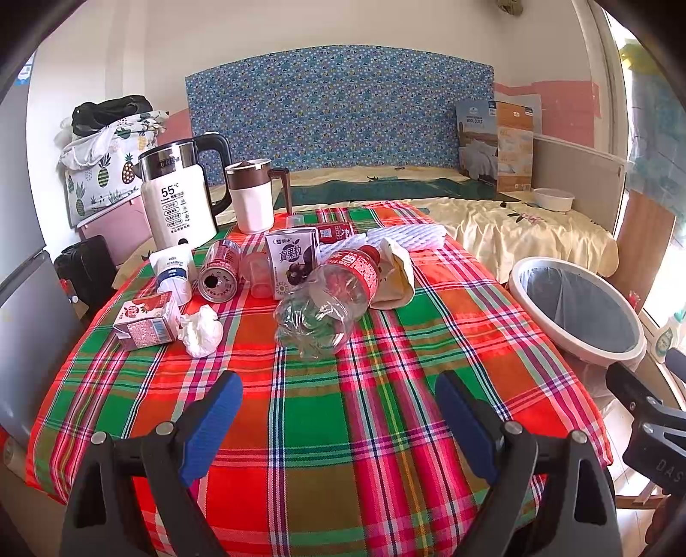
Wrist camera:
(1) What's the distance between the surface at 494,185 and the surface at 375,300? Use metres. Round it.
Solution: I get 1.32 metres.
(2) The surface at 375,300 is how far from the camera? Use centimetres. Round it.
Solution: About 27 centimetres.
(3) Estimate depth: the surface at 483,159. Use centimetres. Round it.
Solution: The camera is 114 centimetres from the surface at 483,159.
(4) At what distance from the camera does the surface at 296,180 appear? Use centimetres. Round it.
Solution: Around 128 centimetres.
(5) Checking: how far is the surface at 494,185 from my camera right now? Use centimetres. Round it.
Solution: It's about 113 centimetres away.
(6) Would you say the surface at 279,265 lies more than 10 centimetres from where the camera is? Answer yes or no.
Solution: Yes.
